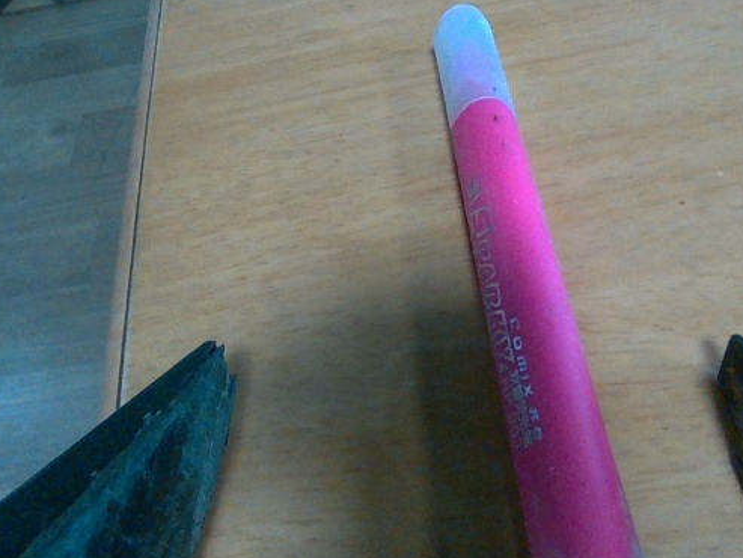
In the wrist image, what vertical offset does the marker @ (529, 314) have from the end effector's pointing axis? Up 0.008 metres
How far left/right must the TCP travel to sit in line with the marker @ (529, 314)? Right 0.012 metres
Camera-to-marker @ (529, 314) range? 0.102 metres
